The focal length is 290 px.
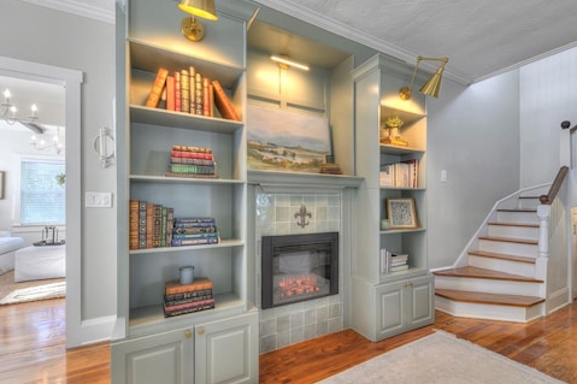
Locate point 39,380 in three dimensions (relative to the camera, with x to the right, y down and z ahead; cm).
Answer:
(-168, 129, 195)

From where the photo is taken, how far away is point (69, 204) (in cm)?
243

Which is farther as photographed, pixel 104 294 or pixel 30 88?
pixel 30 88

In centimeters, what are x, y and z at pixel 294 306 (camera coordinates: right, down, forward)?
(6, 100, 243)

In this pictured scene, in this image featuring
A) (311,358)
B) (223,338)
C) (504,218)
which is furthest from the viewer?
(504,218)

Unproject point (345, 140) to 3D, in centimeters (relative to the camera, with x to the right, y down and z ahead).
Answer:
(55, -49, 275)

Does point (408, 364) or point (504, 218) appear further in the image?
point (504, 218)

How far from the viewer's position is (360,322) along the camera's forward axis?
2.55m

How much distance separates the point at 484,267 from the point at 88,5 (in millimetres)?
4960

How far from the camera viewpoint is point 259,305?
89.8 inches

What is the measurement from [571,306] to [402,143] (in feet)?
9.44

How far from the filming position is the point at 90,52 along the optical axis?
99.9 inches

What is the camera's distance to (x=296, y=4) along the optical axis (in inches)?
86.6

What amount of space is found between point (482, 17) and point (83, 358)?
4193 millimetres

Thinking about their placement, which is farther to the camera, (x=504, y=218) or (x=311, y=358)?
(x=504, y=218)

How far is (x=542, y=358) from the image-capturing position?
2.09m

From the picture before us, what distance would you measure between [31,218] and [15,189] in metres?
0.66

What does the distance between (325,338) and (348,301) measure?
0.40 m

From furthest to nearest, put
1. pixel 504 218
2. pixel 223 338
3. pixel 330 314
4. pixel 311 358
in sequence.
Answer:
pixel 504 218, pixel 330 314, pixel 311 358, pixel 223 338

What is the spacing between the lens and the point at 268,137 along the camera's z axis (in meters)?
2.44

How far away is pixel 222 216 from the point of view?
2153 mm

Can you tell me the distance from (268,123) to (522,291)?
3.30 metres

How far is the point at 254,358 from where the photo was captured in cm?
183
